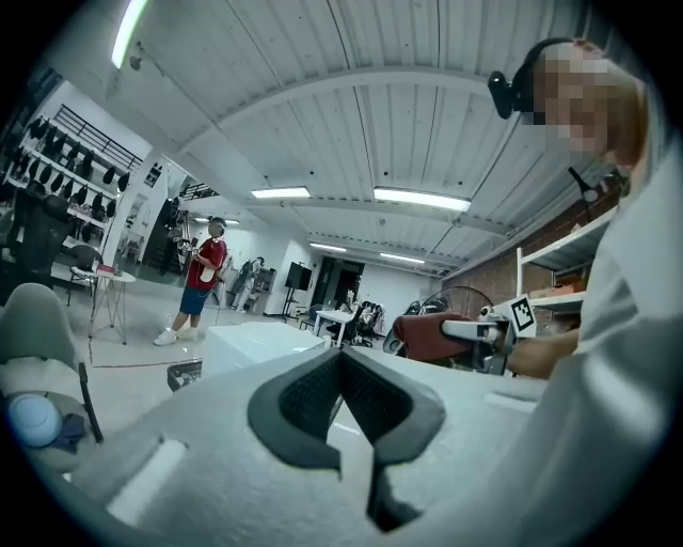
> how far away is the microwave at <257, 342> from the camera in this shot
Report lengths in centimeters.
51.7
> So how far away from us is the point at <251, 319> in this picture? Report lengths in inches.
139.4
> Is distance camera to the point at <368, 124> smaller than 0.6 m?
No.
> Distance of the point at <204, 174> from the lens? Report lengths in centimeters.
261.5
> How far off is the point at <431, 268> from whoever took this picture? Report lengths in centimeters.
448.1
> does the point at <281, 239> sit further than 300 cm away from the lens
Yes.
